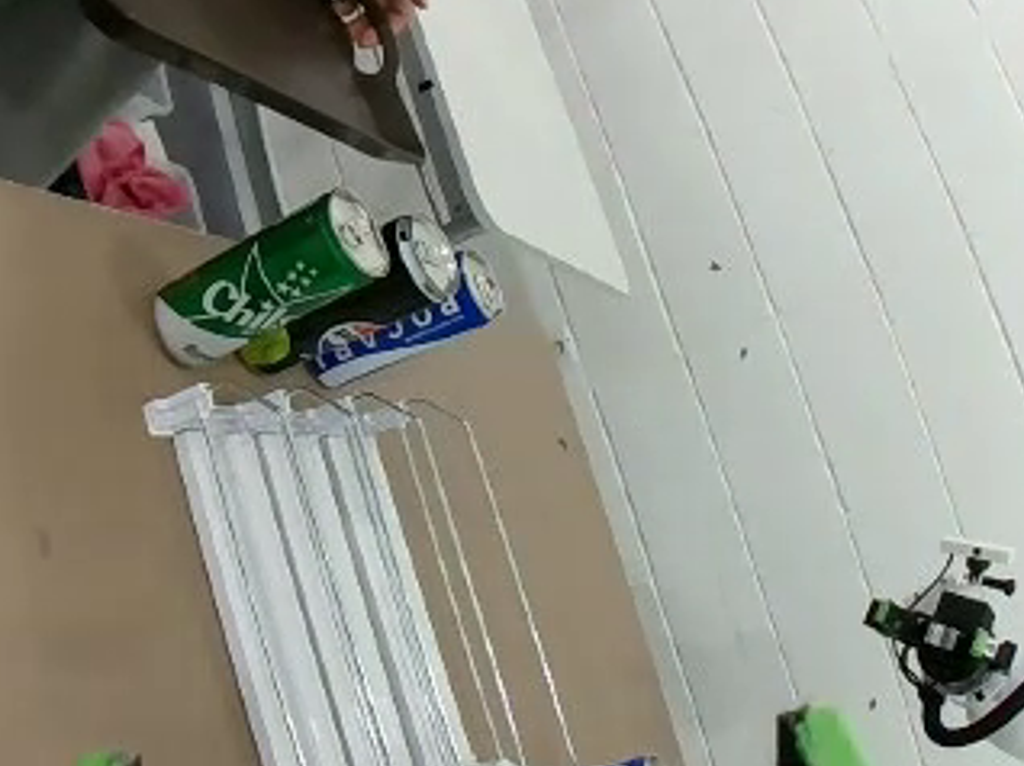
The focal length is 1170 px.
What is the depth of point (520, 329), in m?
1.164
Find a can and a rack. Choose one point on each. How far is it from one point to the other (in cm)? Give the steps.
Can: at (326, 249), depth: about 58.1 cm
Rack: at (349, 516), depth: about 73.2 cm
Offset across the image: about 15.0 cm
Depth offset = 73.2 - 58.1 = 15.1 cm
Straight-line distance = sqrt(offset across the image^2 + depth offset^2) = sqrt(15.0^2 + 15.1^2) = 21.3 cm
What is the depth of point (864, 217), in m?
2.062
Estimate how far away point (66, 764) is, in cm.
45.9
